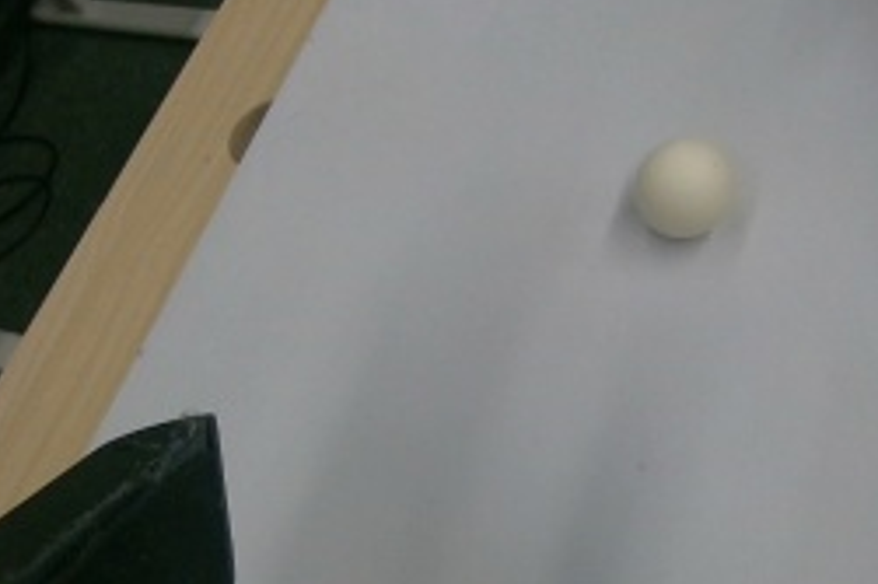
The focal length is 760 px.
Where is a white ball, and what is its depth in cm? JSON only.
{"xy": [683, 183], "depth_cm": 29.9}
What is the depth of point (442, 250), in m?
0.358
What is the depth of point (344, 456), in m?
0.326
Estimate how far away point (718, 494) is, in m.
0.285
